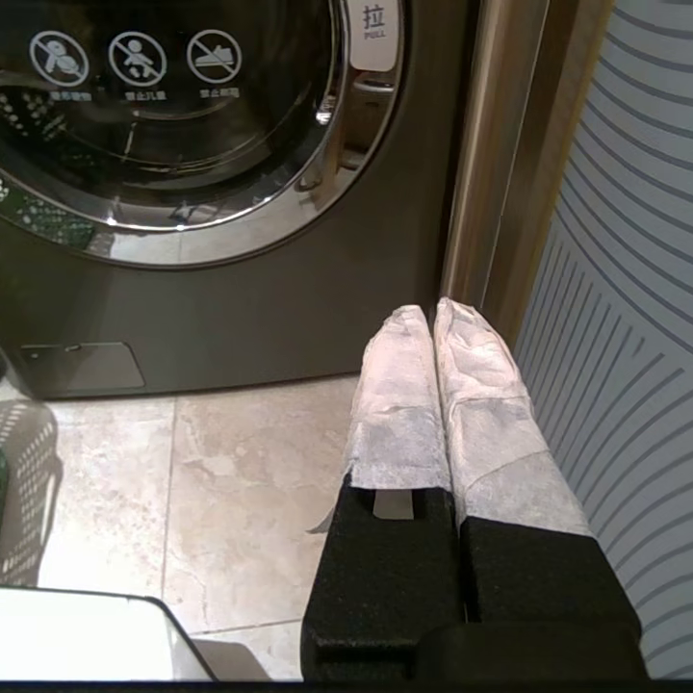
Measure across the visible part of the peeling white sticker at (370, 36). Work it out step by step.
Actual size ~ 4.9 cm
Endpoints: (350, 36), (398, 36)
Apparent size = 398 - 350 = 48 px
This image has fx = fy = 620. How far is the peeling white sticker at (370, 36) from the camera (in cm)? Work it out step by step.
Depth = focal length * actual size / apparent size = 620 * 4.9 / 48 = 63.3 cm
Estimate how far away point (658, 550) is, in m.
0.296
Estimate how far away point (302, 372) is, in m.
1.031
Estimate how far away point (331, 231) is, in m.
0.817
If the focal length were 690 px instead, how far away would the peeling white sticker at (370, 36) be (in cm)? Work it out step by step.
Depth = focal length * actual size / apparent size = 690 * 4.9 / 48 = 70.4 cm
